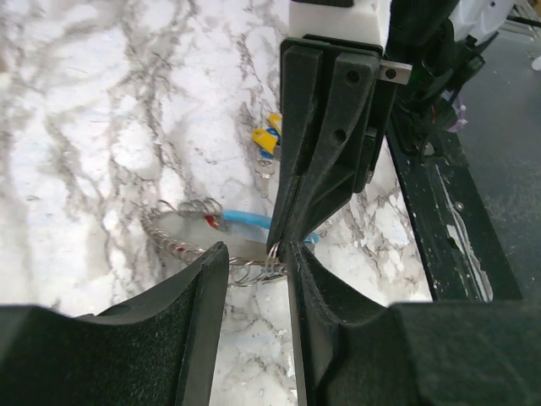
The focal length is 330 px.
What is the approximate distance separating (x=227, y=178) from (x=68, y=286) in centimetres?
18.5

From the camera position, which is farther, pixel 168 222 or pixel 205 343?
pixel 168 222

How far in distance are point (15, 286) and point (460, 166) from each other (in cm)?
55.3

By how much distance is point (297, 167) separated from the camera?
200 mm

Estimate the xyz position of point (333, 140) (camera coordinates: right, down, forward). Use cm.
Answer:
(3.5, -3.9, 19.3)

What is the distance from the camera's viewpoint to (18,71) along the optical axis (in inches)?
14.56

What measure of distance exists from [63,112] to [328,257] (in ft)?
1.085

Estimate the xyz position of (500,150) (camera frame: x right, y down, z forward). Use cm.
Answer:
(37.1, -9.2, 53.5)

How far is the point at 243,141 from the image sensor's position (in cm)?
40.7

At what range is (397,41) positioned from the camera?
0.776 ft

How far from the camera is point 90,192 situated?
326 millimetres

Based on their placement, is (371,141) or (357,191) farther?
(357,191)

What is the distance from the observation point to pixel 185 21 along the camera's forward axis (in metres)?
0.484

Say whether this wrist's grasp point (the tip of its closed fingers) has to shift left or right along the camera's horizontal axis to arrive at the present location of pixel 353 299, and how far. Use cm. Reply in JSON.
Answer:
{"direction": "right", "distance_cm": 2.7}

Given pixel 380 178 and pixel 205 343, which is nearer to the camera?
pixel 205 343

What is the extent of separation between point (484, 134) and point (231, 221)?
46.2cm

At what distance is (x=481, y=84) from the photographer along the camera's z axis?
24.14 inches

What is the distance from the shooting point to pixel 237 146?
0.401 m

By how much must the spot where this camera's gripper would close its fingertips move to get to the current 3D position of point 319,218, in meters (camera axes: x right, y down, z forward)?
(0.038, -0.011, 0.074)

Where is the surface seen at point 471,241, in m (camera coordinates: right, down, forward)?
(0.256, 0.044, 0.426)

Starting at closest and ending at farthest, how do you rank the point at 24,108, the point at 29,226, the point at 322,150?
the point at 322,150
the point at 29,226
the point at 24,108

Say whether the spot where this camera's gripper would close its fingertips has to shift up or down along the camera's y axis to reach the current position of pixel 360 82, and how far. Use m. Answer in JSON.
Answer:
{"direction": "up", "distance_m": 0.085}

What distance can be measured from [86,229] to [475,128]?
0.583 meters

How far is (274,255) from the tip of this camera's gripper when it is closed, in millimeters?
54

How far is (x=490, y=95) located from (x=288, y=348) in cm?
59.4

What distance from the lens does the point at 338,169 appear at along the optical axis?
226mm

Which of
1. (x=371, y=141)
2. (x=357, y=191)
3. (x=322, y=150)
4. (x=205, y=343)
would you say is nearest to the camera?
(x=205, y=343)
